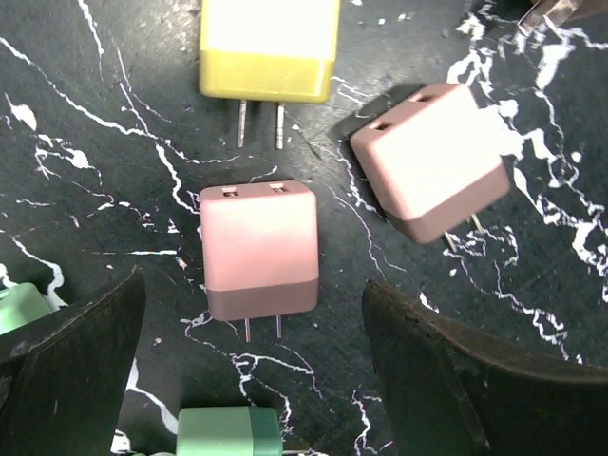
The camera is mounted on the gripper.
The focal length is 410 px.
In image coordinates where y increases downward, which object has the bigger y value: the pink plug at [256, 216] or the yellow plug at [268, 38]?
the pink plug
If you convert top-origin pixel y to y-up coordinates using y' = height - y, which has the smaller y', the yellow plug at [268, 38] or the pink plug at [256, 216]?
the pink plug
